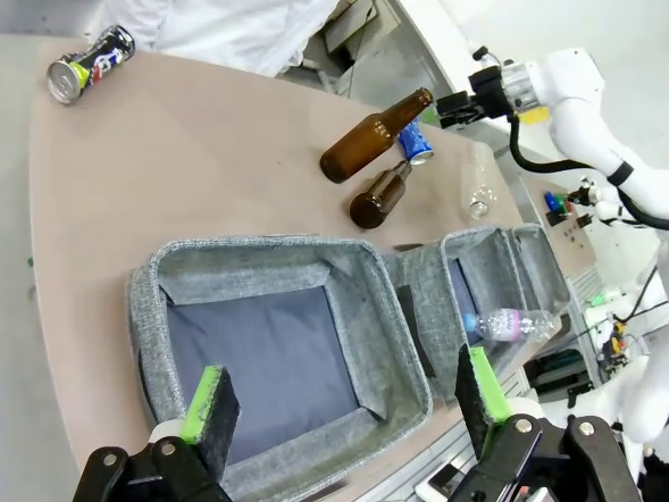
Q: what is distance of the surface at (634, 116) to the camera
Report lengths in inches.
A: 95 inches
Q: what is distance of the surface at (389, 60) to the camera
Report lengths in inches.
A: 83 inches
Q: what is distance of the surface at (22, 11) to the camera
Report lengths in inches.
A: 47 inches
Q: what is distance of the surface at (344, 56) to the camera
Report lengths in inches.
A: 104 inches
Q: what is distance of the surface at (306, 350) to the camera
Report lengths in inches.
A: 18 inches
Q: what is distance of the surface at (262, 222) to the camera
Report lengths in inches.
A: 19 inches
